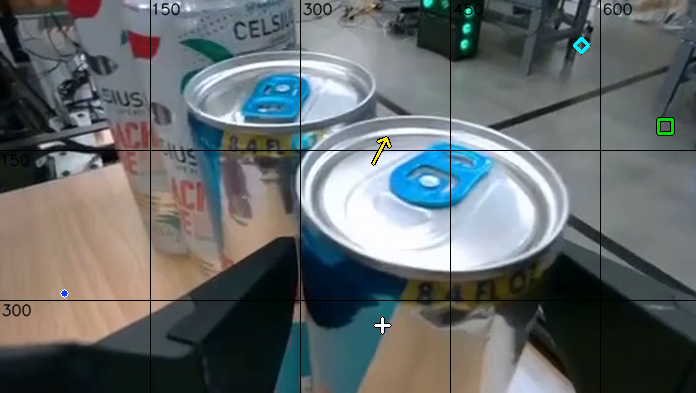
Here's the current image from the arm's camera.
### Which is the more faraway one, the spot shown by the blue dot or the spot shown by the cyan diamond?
spot shown by the cyan diamond

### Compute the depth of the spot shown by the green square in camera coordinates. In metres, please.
2.453

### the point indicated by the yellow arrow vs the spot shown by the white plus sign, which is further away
point indicated by the yellow arrow

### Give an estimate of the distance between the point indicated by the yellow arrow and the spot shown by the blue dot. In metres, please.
0.223

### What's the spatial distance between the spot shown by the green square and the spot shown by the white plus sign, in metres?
3.036

